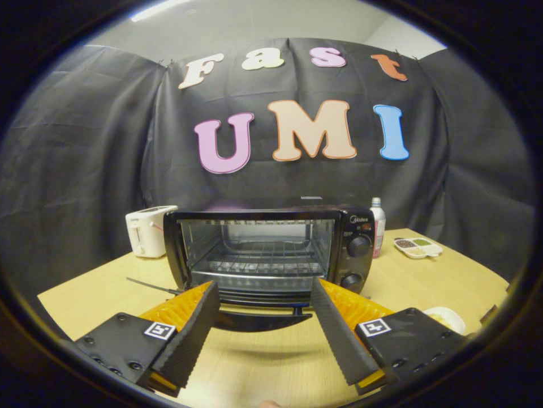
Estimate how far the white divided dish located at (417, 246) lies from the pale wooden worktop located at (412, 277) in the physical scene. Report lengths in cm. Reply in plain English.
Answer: Just about 19.3 cm.
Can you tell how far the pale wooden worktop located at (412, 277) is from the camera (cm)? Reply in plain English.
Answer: Estimated at 31.5 cm.
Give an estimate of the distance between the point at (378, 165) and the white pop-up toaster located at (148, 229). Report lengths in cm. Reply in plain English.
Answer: 90.5 cm or so.
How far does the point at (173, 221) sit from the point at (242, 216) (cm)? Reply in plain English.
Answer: Around 12.0 cm, point to point.
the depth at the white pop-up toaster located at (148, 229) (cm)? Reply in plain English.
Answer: I'd estimate 46.7 cm.
